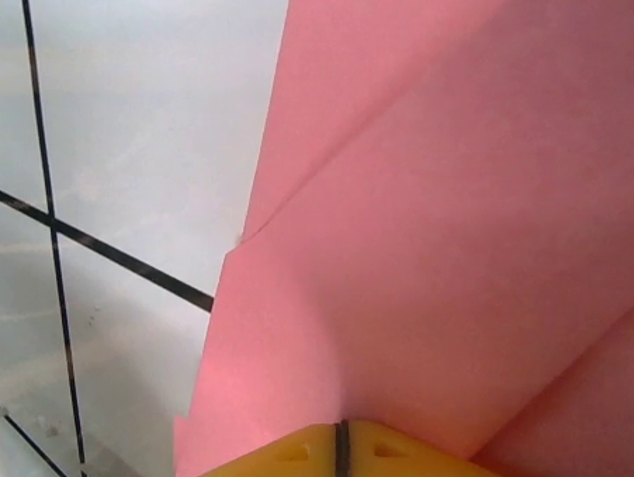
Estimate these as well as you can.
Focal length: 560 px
From the camera's viewpoint, the closer of point (236, 117) and point (582, 311) is point (582, 311).
Measured point to point, point (121, 213) and point (236, 117) are 0.047 meters apart.
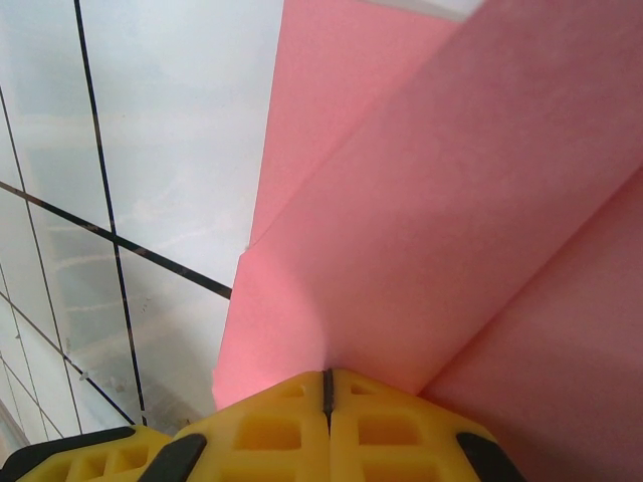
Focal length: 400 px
From the camera's viewpoint, the closer of point (88, 283) and point (46, 452) is point (46, 452).
Measured point to point, point (335, 44) and point (35, 228) are 0.213 meters apart.
